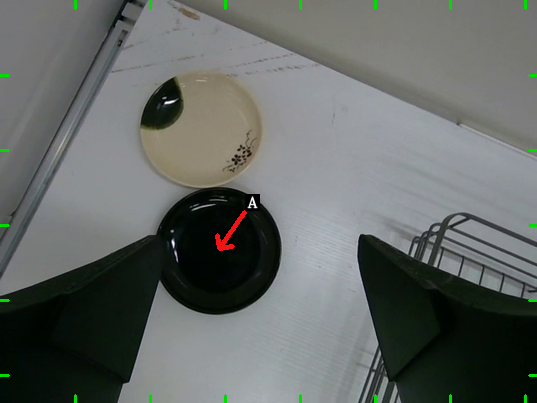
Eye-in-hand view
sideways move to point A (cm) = left by 5.6
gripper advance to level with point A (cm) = 13.0
